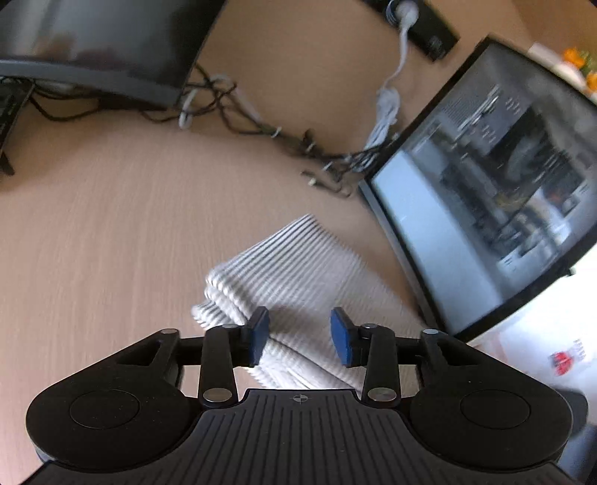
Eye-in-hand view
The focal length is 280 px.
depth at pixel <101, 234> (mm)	189
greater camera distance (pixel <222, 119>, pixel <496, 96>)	pixel <222, 119>
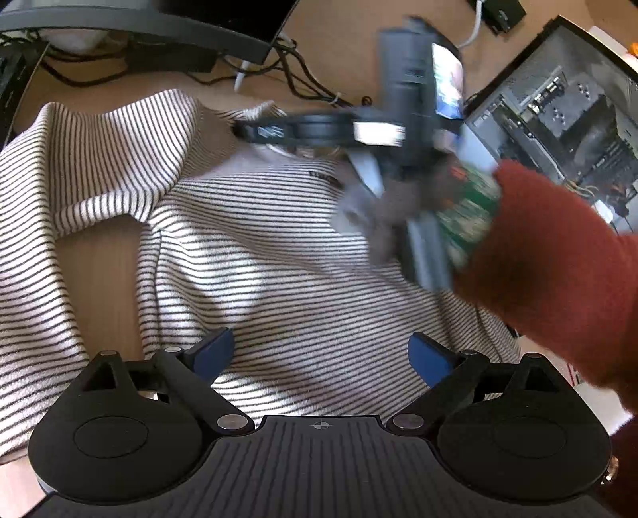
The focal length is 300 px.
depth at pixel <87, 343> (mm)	108
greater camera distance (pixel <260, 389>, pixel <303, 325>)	pixel <303, 325>
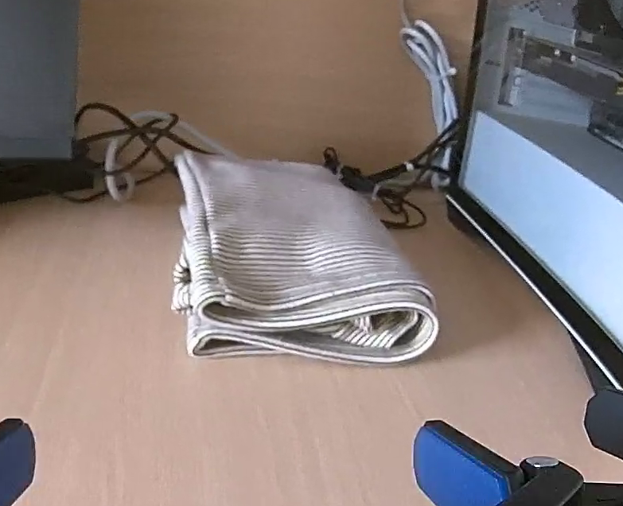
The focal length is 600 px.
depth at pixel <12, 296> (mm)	379
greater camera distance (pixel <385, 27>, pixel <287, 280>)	pixel <385, 27>
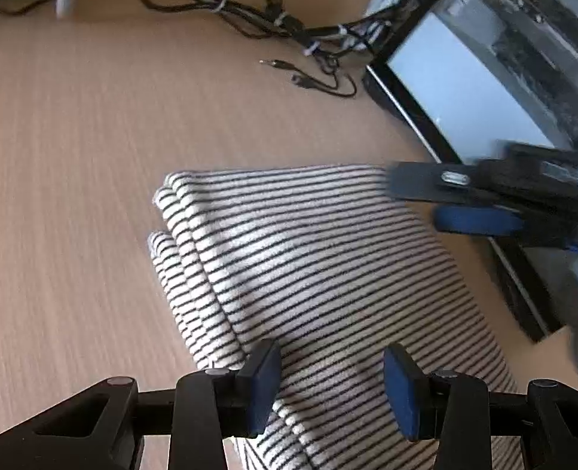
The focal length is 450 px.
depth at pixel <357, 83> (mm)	480
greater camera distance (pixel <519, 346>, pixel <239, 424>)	pixel <519, 346>
